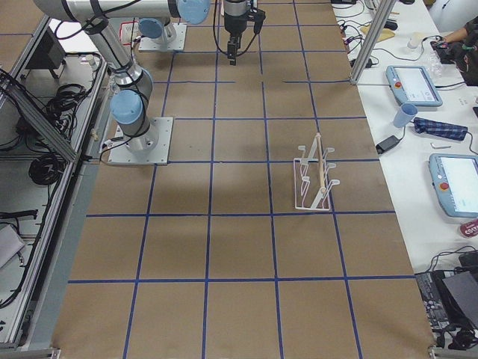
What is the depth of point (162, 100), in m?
1.354
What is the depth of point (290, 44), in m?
1.565
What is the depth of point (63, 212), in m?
1.923
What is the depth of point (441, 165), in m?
1.208
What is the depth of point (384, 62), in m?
1.598
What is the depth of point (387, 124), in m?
1.372
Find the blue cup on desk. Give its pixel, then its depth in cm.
(408, 111), 131.2 cm
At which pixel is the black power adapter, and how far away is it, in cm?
(393, 140), 129.9 cm
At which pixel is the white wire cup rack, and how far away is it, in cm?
(312, 185), 111.8 cm
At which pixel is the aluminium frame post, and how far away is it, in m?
(384, 15), 1.097 m
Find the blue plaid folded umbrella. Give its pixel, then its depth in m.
(452, 132), 1.305 m
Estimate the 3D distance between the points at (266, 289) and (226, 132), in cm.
68.4
